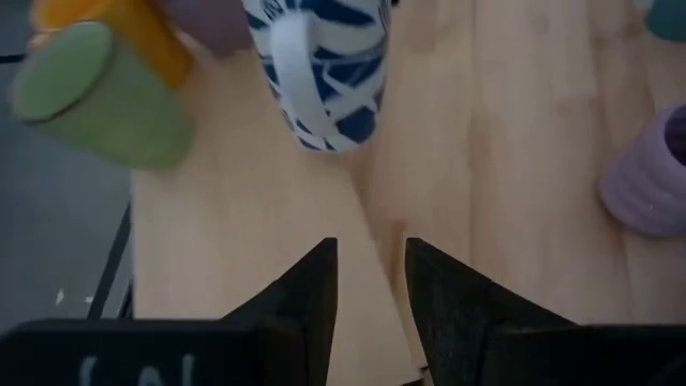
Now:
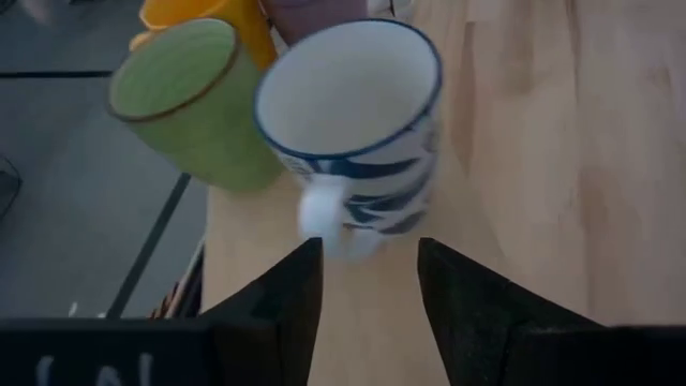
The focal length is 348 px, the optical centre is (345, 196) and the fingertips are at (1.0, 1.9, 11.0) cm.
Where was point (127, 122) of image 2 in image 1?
[33, 125]
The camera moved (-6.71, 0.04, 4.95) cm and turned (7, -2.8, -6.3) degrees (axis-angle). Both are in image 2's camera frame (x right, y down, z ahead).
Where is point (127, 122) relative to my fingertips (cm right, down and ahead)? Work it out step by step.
In image 1: (33, 125)
Lens distortion: small
Without the rotation = (33, 125) rotated by (-7, 2.8, 6.3) degrees = (75, 140)
Parallax in x = 75 - 127 = -52 px
Pixels from centre = 75 - 345 = -270 px
Depth = (focal length · move right - pixels from centre · move ahead) / parallax = (348 · (-6.71) - (-270) · 4.95) / (-52) = (-2335.08 - (-1336.5)) / (-52) = -998.58 / (-52) = 19.2 cm
Right of the camera ≈ -12.2 cm
Down from the camera ≈ -4.1 cm
From the fingertips = (right, down, depth) - fingertips = (-12.2, -4.1, 19.2) - (1.0, 1.9, 11.0) = (-13.2, -6.0, 8.2) cm
Would the fingertips close on that exact spot? no
